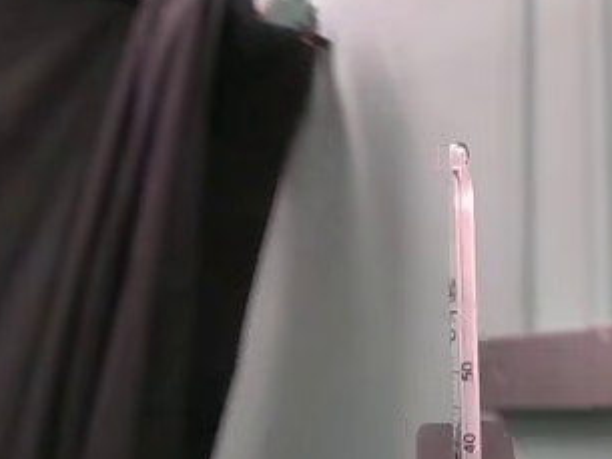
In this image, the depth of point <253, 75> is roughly 148 cm.
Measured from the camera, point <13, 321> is 124 cm away.
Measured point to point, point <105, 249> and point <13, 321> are 20 cm apart.
